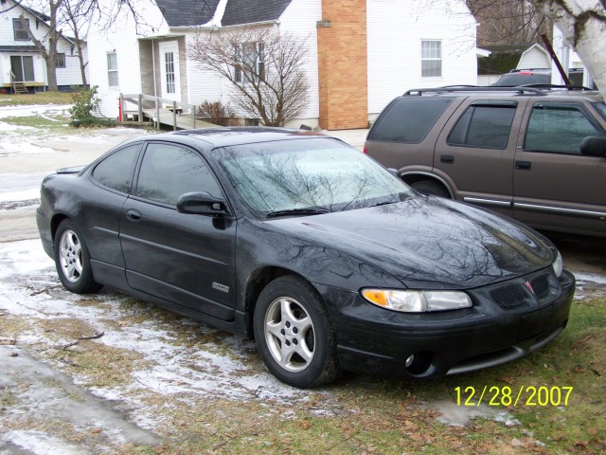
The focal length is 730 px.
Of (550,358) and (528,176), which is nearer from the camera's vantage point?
(550,358)

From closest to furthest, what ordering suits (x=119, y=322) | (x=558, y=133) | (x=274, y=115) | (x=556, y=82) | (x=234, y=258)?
1. (x=234, y=258)
2. (x=119, y=322)
3. (x=558, y=133)
4. (x=556, y=82)
5. (x=274, y=115)

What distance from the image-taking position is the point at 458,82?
2809 cm

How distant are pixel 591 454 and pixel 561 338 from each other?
156 cm

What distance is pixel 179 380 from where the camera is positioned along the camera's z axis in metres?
4.69

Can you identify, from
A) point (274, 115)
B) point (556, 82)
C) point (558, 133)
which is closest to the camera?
point (558, 133)

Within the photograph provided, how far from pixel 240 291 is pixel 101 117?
27167mm

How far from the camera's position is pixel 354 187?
5473 mm

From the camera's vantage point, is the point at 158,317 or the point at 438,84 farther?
the point at 438,84

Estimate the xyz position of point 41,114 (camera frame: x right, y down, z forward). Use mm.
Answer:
(-12056, -5210, 33531)

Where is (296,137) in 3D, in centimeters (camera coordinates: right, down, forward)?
(-5, -72, 587)

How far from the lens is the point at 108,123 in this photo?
89.8ft

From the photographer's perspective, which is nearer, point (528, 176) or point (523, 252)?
point (523, 252)

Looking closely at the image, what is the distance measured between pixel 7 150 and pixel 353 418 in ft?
61.4

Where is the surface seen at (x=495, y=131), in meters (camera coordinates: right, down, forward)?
(2.06, -1.03, 7.80)

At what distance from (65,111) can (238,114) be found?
1367 cm

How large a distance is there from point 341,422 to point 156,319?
8.05 ft

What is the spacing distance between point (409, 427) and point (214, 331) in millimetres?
2171

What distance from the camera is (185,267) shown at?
5.23m

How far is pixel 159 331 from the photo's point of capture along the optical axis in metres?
5.68

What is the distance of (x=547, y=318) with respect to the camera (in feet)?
14.4

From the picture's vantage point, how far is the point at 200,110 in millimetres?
25250

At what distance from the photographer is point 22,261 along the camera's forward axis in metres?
8.03
